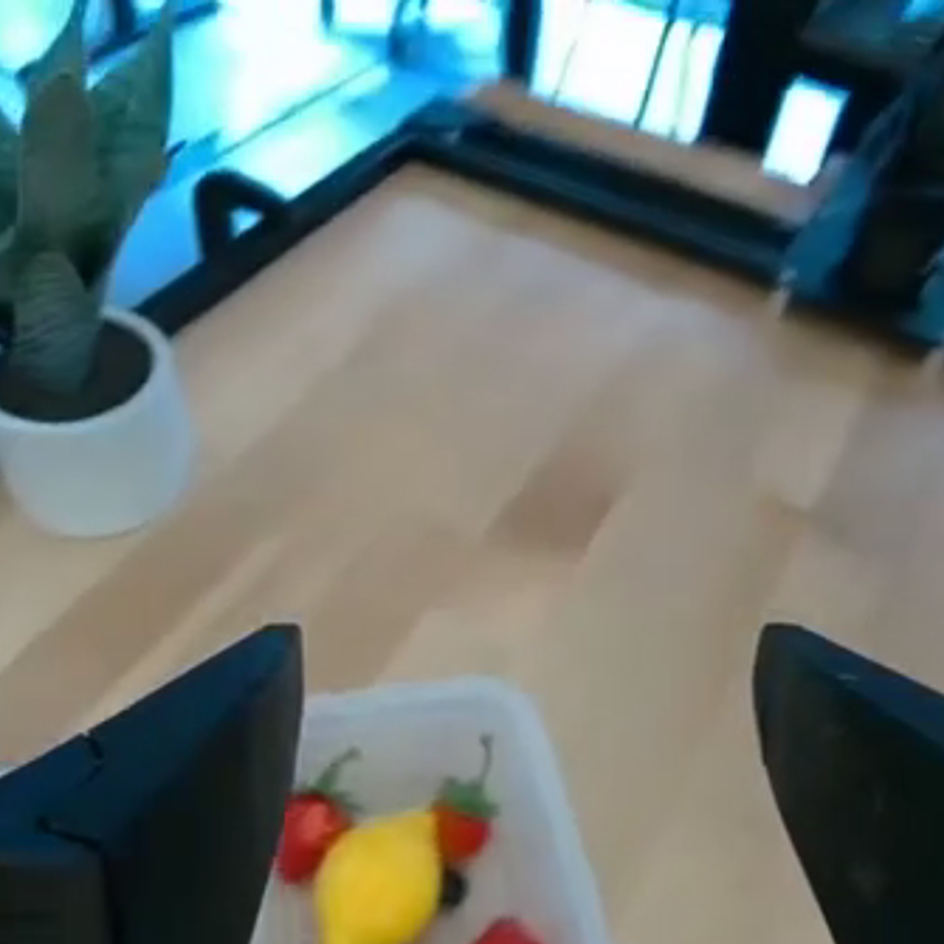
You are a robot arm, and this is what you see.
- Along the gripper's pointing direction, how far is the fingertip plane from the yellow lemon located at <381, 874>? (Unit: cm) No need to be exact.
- Looks like 16 centimetres.
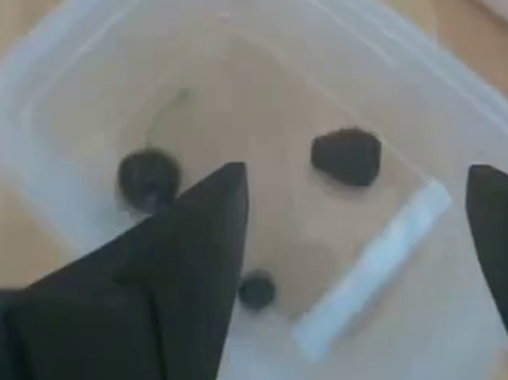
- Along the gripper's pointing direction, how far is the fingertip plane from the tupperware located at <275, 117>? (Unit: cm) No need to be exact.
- Looks like 11 centimetres.
